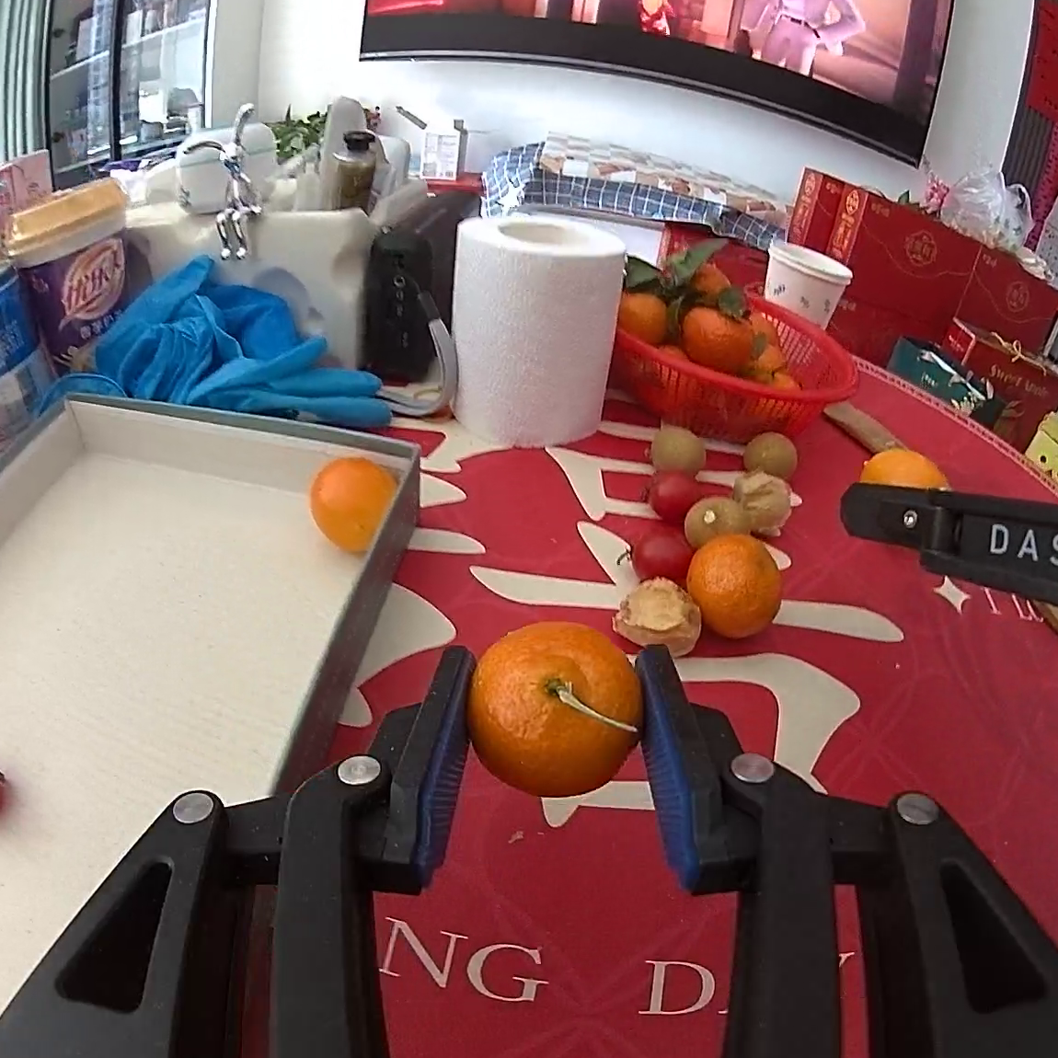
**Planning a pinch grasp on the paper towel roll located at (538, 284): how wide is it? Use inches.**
2.9

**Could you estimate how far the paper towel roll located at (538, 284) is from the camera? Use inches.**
8.6

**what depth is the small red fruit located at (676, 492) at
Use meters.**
0.236

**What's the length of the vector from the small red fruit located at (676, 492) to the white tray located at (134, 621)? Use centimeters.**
22.4

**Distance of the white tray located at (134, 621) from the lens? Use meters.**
0.163

